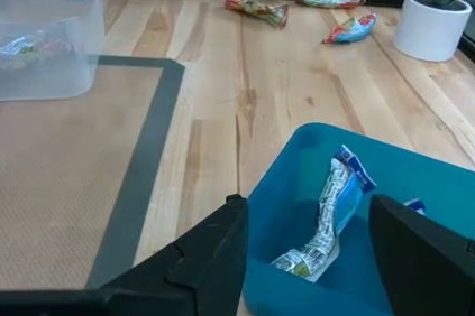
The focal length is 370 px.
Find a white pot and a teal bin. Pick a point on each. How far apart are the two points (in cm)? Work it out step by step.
White pot: at (430, 30), depth ≈ 51.3 cm
Teal bin: at (332, 312), depth ≈ 17.5 cm
Offset across the image ≈ 31.1 cm
Depth offset = 51.3 - 17.5 = 33.8 cm
Total distance = √(offset across the image² + depth offset²) = √(31.1² + 33.8²) = 45.9 cm
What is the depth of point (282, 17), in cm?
57.0
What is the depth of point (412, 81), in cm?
48.2
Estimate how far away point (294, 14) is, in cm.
63.9
